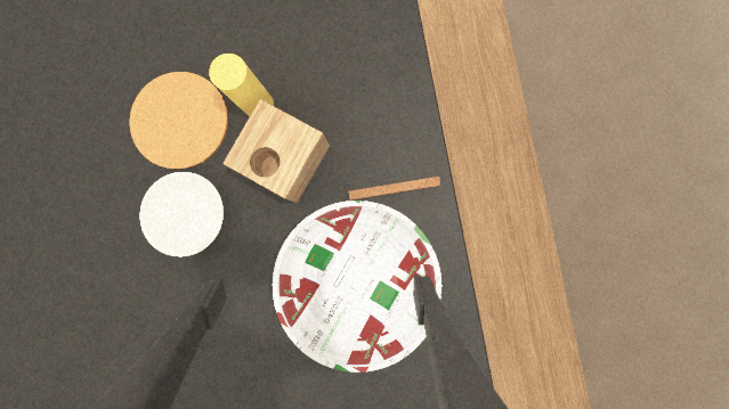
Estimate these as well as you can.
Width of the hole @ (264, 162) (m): 0.028
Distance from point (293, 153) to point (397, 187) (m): 0.110
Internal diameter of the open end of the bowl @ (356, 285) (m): 0.140
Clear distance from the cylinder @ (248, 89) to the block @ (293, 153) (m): 0.005
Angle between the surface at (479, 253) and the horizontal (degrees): 0
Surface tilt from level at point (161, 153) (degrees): 0
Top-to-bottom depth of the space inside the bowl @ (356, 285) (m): 0.052
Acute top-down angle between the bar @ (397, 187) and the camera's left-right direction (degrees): 9
